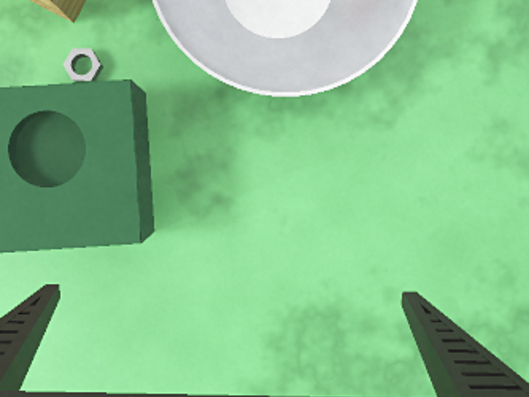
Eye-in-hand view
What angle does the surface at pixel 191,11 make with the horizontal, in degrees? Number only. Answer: 47
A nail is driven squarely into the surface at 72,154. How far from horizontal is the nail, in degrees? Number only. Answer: 90
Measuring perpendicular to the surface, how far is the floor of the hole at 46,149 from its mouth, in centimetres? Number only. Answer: 1.0
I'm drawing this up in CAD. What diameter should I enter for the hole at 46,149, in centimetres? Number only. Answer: 3.3
